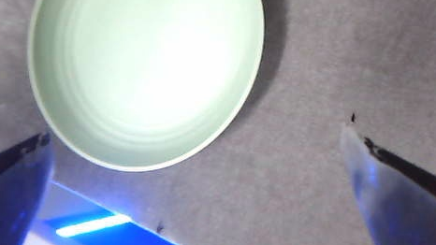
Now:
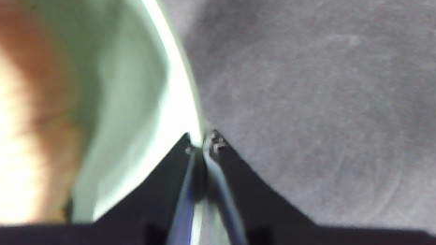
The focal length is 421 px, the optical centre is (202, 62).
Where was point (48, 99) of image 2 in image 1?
out of view
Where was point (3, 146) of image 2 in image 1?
out of view
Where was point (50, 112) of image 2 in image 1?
out of view
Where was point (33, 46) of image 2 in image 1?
out of view
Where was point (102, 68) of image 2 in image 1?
out of view
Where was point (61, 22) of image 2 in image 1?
out of view
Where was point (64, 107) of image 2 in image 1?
out of view
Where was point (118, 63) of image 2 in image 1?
out of view
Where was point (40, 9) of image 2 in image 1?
out of view
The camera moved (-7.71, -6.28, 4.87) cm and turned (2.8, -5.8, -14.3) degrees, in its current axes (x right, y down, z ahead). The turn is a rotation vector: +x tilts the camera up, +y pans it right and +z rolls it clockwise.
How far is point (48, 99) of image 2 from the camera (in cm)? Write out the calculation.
Match in image 1: out of view, so can't triangulate
Estimated depth ≈ 16.3 cm
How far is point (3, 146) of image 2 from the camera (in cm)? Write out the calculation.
Match in image 1: out of view, so can't triangulate
Estimated depth ≈ 16.3 cm
